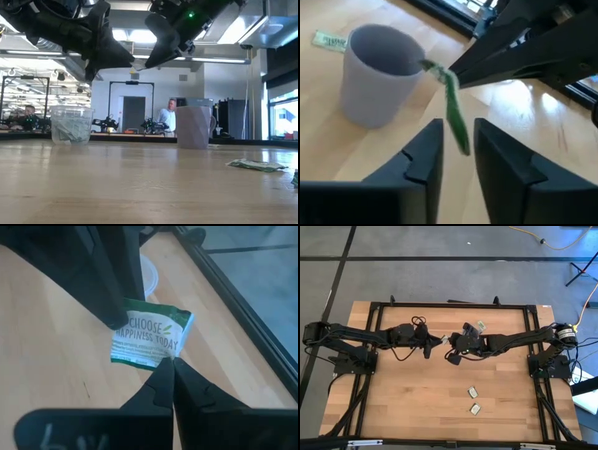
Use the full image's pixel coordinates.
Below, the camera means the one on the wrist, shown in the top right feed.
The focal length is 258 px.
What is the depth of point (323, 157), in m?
0.270
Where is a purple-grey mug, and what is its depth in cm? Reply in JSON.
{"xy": [378, 75], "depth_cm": 24.8}
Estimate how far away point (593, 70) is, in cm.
14.5
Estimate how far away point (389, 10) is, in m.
0.553
